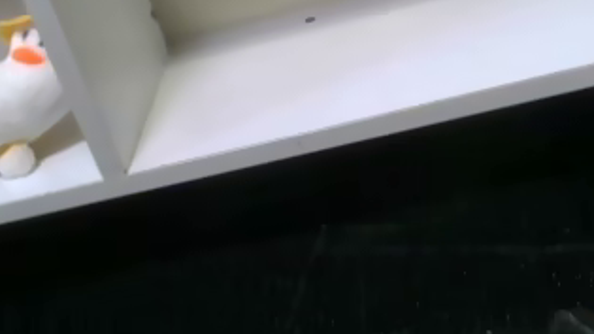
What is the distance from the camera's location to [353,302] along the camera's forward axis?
0.333 metres

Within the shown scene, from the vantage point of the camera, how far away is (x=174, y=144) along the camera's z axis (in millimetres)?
334

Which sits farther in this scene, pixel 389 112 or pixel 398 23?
pixel 398 23

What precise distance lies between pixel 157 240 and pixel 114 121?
4.86 inches

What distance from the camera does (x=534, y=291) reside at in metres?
0.312

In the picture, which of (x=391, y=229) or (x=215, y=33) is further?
(x=215, y=33)

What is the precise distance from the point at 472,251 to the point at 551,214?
0.052 meters

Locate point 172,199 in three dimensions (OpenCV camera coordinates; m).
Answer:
(-0.092, 0.023, 0.454)

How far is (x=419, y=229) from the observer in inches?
14.47

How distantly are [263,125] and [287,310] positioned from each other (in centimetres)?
10.0

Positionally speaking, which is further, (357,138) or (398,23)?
(398,23)

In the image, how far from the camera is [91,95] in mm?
298

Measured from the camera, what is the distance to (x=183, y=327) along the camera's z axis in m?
0.347

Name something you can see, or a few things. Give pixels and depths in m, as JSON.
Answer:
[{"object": "shelf", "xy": [515, 38], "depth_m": 0.346}]

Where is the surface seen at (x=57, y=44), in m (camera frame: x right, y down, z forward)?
(-0.113, -0.058, 0.283)

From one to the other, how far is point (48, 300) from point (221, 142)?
0.169 m

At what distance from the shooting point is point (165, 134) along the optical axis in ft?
1.132

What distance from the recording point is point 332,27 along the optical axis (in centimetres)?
43.0
